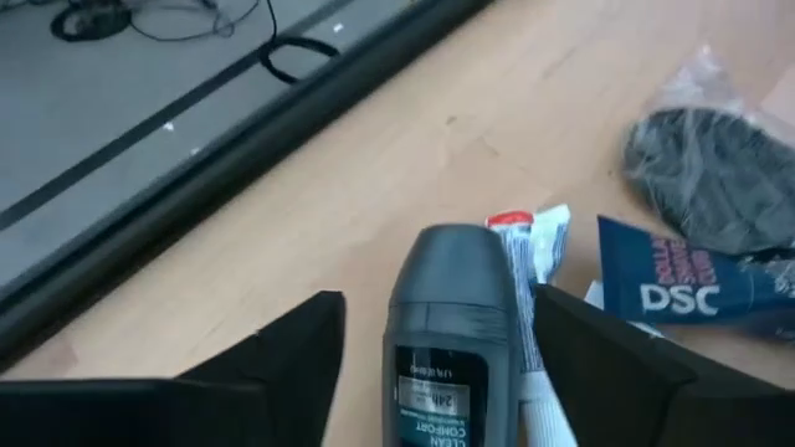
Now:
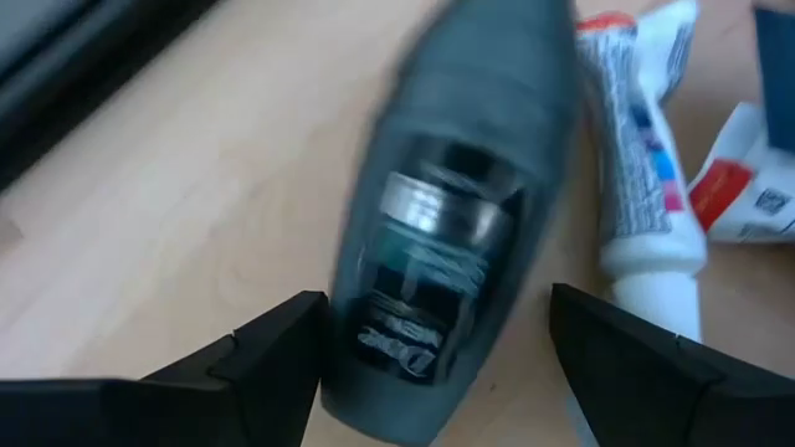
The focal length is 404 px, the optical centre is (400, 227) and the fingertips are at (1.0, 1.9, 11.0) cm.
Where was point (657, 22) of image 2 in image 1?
[544, 223]
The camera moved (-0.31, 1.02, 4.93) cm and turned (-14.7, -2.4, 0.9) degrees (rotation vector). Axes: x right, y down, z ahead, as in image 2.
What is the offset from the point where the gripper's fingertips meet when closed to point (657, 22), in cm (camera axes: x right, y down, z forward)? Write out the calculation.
In image 1: (544, 223)
Lens distortion: small
Without the rotation = (544, 223) rotated by (14.7, 2.4, -0.9) degrees = (568, 113)
Parallax in y = 113 - 22 = 91 px
Pixels from centre = 113 - 227 = -114 px
Depth = (focal length * move down - pixels from centre * move ahead) / parallax = (404 * 1.02 - (-114) * 4.93) / 91 = (412.08 - (-562.02)) / 91 = 974.1 / 91 = 10.7 cm
Right of the camera = (x - centre x) * depth / focal length = (657 - 400) * 10.7 / 404 = 6.8 cm
Down from the camera = (y - centre y) * depth / focal length = (22 - 227) * 10.7 / 404 = -5.4 cm
From the fingertips = (right, down, depth) - fingertips = (6.8, -5.4, 10.7) - (1.0, 1.9, 11.0) = (5.8, -7.3, -0.3) cm
Would the fingertips close on that exact spot? no
